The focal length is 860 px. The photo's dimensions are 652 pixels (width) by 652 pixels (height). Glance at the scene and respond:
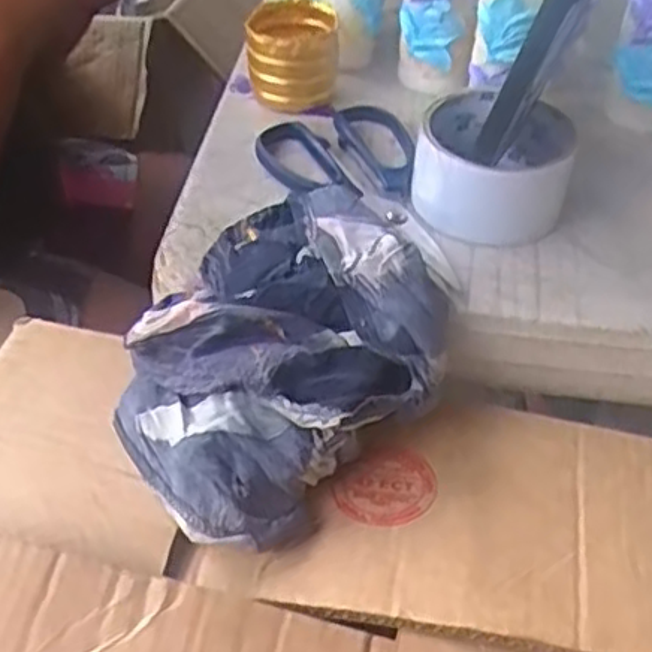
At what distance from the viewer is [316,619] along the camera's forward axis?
34.2 cm

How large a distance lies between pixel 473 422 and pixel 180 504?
0.147m

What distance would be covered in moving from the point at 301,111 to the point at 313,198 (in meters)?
0.132

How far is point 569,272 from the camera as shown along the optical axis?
44.7cm

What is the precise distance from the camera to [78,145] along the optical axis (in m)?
0.889

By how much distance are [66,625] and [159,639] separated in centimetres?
3.6

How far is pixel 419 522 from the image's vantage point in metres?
0.376

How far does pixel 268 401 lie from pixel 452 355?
11.5cm

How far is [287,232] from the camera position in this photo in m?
0.426

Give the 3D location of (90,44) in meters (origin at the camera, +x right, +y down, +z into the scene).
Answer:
(-0.244, -0.292, 0.894)

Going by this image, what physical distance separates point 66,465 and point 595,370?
0.259m

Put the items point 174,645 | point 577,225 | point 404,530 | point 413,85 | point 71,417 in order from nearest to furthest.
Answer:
1. point 174,645
2. point 404,530
3. point 71,417
4. point 577,225
5. point 413,85

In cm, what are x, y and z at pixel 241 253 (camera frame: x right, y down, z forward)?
(-4.2, -3.6, 43.0)

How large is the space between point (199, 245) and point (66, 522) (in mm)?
160

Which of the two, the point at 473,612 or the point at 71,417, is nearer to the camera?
the point at 473,612

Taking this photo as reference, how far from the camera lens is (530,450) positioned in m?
0.407

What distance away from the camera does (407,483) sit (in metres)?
0.392

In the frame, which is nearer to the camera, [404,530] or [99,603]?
[99,603]

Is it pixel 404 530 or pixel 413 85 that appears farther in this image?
pixel 413 85

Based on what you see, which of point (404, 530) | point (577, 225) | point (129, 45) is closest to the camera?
point (404, 530)

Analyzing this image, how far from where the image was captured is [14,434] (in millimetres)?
414

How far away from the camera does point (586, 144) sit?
53.3 cm

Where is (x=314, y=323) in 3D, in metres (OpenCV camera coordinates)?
(-0.005, -0.001, 0.391)
